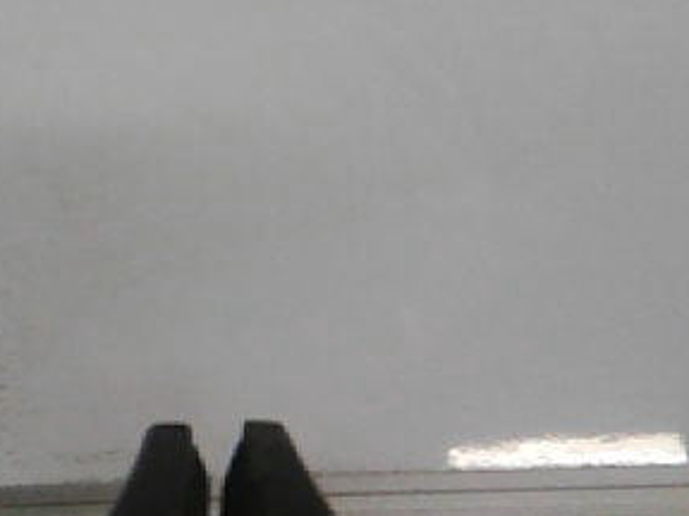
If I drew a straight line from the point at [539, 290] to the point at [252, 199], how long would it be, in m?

0.045 meters

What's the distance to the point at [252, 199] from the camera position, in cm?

18.4 centimeters

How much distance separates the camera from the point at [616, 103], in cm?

18.4 centimeters

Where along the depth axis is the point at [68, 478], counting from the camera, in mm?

176 millimeters

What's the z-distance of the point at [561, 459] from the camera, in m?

0.176 meters

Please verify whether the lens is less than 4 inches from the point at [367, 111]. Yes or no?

no

